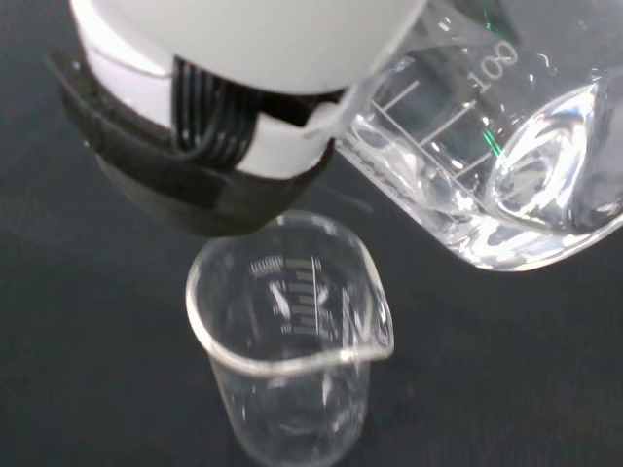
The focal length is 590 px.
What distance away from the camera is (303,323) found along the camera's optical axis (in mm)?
282

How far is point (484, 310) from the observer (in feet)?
1.039

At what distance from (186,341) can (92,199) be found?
127 mm

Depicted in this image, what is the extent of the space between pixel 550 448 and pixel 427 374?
0.062 meters

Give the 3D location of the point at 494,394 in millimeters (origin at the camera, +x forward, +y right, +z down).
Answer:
(287, 86, 77)

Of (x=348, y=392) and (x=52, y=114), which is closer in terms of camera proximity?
(x=348, y=392)

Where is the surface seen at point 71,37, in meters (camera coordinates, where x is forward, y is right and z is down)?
(0.504, -0.204, -0.166)

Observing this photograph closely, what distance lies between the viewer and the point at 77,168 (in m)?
0.398

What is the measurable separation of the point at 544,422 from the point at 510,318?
5.6cm

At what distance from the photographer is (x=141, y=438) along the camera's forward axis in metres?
0.278

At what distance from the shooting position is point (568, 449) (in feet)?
0.883

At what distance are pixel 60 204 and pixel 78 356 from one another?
0.376 ft

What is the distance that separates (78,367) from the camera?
302mm

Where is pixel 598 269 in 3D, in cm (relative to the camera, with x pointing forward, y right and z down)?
(33.2, 15.7, 2.0)

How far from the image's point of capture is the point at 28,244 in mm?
357

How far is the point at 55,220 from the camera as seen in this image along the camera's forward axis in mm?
369

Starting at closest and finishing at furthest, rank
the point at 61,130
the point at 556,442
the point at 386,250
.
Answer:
the point at 556,442 < the point at 386,250 < the point at 61,130

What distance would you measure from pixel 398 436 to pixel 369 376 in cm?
3.2

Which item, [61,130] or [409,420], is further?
[61,130]

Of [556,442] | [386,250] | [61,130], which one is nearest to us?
[556,442]

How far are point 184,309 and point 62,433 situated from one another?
0.269 feet

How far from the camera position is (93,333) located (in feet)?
1.035
